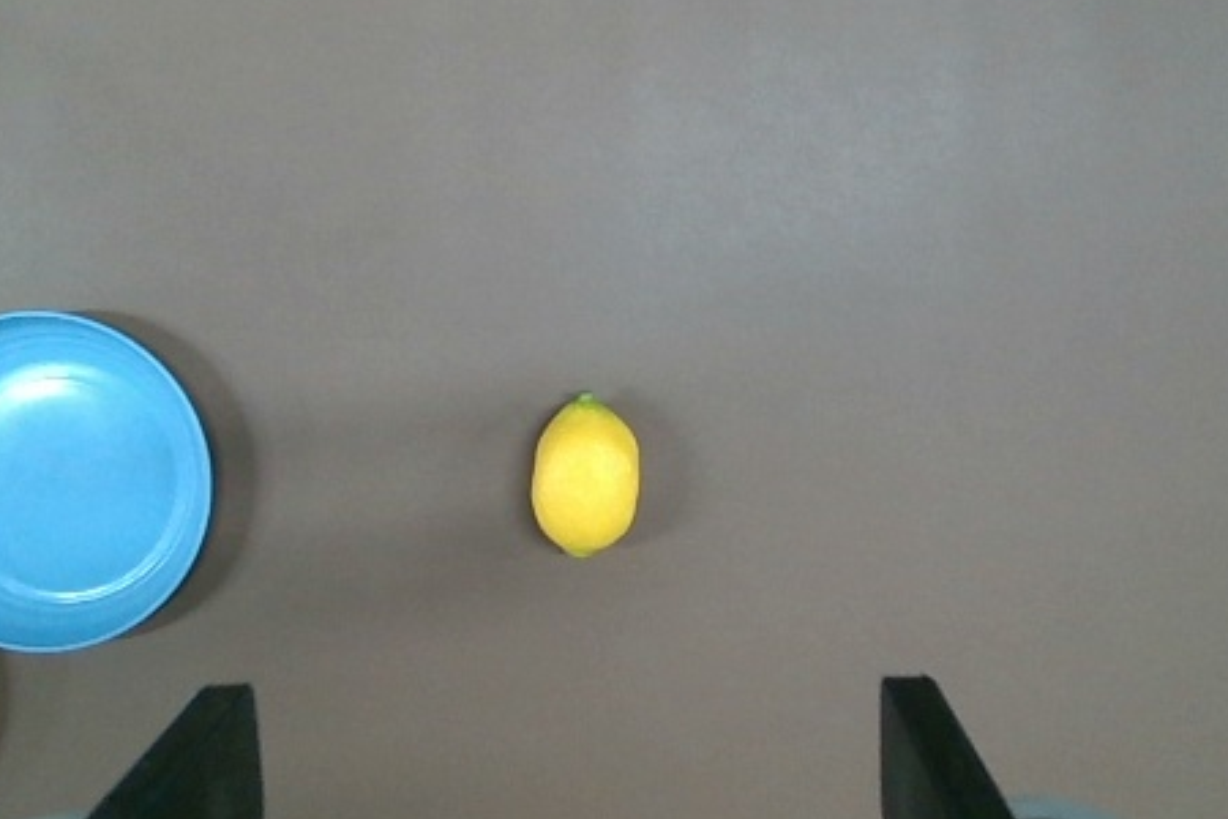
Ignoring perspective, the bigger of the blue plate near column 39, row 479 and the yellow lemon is the blue plate.
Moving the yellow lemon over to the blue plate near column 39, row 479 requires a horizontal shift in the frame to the left.
